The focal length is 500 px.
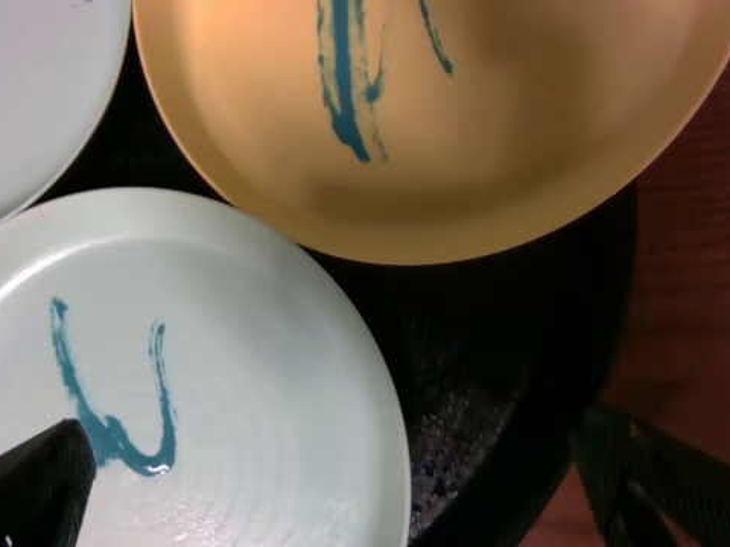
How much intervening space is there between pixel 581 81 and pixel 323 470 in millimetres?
152

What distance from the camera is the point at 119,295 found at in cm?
17.0

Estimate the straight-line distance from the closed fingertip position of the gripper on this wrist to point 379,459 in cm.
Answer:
7.7

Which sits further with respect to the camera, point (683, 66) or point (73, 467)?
point (683, 66)

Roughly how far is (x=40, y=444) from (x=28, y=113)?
5.67 inches

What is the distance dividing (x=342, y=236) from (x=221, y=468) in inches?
3.62

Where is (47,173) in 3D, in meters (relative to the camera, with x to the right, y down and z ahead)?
(-0.114, -0.036, 0.167)

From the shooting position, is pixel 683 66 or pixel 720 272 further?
pixel 720 272

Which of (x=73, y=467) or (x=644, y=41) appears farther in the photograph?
(x=644, y=41)

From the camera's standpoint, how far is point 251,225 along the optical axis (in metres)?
0.157

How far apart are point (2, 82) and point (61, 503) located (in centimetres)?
16.2

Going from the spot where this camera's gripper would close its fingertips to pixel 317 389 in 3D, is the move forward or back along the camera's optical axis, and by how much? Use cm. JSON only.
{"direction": "forward", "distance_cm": 7.6}

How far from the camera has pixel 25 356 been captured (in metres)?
0.168

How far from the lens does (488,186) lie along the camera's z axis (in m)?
0.162

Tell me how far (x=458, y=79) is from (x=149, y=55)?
0.340ft

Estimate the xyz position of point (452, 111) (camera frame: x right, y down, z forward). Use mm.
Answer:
(29, -54, 167)

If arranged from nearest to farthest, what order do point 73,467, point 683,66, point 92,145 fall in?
point 73,467 → point 683,66 → point 92,145

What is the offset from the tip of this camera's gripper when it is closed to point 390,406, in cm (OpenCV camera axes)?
(1.7, 0.9, 6.8)

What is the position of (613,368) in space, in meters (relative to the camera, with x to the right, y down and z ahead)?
(0.088, 0.034, 0.183)

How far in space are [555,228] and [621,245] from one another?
0.137 ft

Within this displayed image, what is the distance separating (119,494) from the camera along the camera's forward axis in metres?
0.167

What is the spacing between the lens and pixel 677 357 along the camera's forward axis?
0.605ft

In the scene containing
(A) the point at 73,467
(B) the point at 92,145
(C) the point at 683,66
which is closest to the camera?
(A) the point at 73,467

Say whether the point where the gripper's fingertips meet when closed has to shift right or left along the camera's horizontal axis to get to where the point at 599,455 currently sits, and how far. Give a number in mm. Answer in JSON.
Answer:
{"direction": "right", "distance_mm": 51}

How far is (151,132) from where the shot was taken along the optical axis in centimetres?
17.8

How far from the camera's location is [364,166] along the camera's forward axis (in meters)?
0.169

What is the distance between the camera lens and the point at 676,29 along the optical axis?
0.485 feet
